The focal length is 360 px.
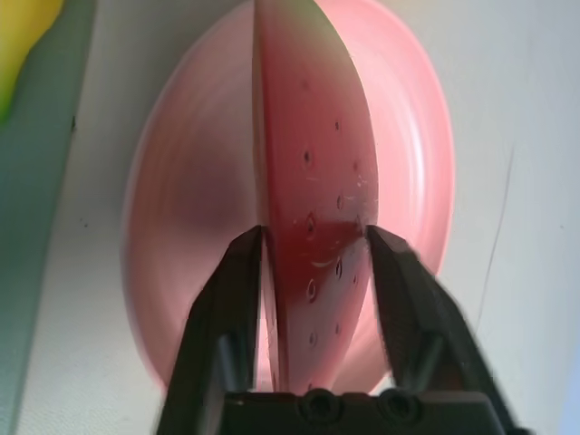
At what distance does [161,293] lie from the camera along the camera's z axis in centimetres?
13.6

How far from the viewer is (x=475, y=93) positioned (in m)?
0.260

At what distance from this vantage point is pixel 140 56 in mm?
121

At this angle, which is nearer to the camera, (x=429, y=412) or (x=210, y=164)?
(x=429, y=412)

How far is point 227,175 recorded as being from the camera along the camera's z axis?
0.488ft

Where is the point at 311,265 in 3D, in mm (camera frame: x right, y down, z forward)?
(8, 15, 108)

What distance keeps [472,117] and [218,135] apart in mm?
206

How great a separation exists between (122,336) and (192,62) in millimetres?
104

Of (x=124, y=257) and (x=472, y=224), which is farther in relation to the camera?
(x=472, y=224)

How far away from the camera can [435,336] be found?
8.4cm

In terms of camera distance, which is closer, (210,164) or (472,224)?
(210,164)

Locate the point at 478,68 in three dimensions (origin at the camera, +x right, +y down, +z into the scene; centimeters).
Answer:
(14.3, -11.0, 26.1)

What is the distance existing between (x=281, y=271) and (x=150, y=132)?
7.1cm

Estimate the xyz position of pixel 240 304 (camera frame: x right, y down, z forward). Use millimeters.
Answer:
(-11, 22, 90)

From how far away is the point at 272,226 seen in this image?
9.5 cm

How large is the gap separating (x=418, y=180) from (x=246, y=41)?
0.131 meters

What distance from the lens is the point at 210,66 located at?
0.454 feet

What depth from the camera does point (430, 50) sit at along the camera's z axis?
217 mm

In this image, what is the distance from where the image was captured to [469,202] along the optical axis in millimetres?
269

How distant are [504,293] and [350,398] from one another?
330 mm

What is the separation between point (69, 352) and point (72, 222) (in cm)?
4.4

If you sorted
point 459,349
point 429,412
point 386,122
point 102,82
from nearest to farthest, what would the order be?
1. point 429,412
2. point 459,349
3. point 102,82
4. point 386,122

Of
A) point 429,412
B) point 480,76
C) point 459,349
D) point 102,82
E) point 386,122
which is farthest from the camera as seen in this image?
point 480,76
